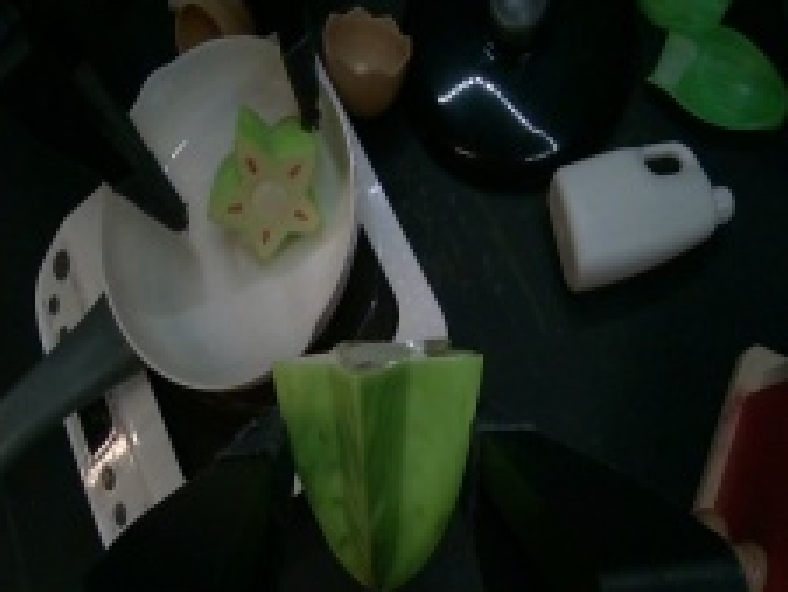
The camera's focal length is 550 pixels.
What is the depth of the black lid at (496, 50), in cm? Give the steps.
Actual span ~ 10.0 cm
Edge pixels: (415, 50), (635, 50)
Span in the image = 635 - 415 = 220 px
Distance from the camera = focal length * actual span / span in the image = 550 * 10.0 / 220 = 25.0 cm
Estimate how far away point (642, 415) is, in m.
0.23
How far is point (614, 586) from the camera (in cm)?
7.2
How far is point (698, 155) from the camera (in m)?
0.24
